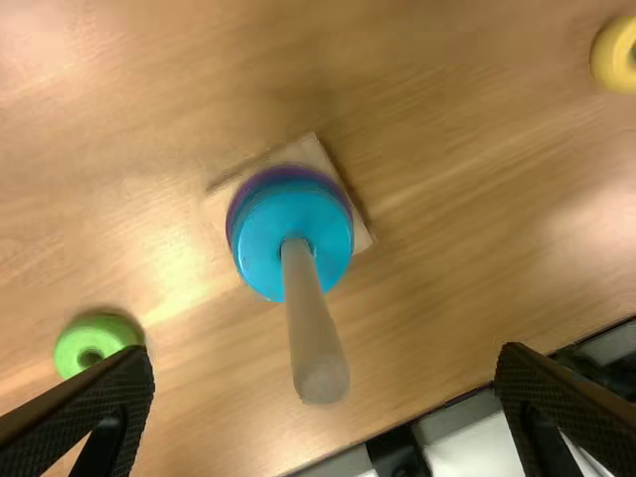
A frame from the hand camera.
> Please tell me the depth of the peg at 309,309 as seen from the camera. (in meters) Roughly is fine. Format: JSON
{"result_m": 0.12}
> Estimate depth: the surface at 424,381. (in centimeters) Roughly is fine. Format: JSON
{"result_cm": 33}
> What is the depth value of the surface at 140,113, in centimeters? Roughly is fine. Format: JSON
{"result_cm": 24}
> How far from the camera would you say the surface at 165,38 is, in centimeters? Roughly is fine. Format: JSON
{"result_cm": 23}
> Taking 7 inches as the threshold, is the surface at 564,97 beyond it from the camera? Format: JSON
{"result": true}
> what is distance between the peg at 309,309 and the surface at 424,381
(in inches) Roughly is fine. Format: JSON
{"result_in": 10}
